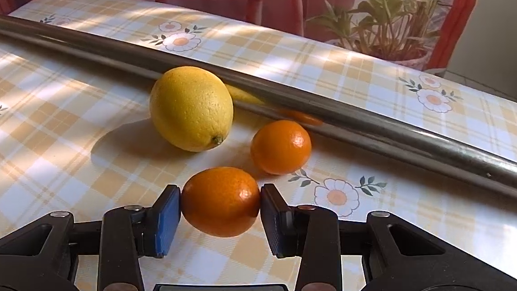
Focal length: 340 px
Q1. If the camera were level and pointing due north, would the long metal rod located at (382, 135) be toward the east or west?
A1. East.

Q2. If the photo were rotated 180 degrees, which side of the long metal rod located at (382, 135) would the lemon located at (191, 104) be on, left or right?
A2. Right.

